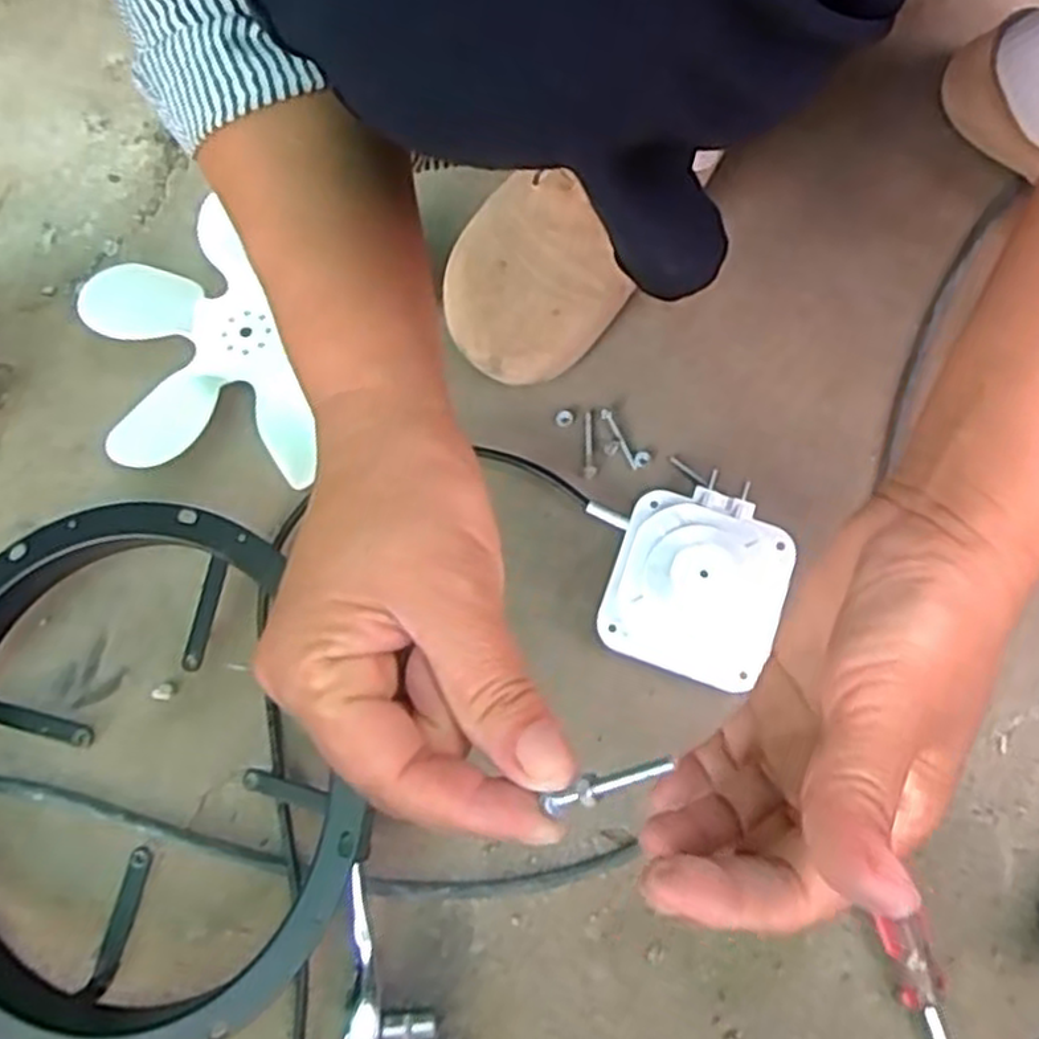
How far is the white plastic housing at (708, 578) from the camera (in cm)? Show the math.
Endpoints: (730, 495), (672, 675)
Physical size: about 9.6 cm
Apparent size = sqrt((730 - 672)^2 + (675 - 495)^2) = 189 px
Focal length: about 900 px
Distance from the camera = focal length * physical size / apparent size = 900 * 9.6 / 189 = 45.7 cm
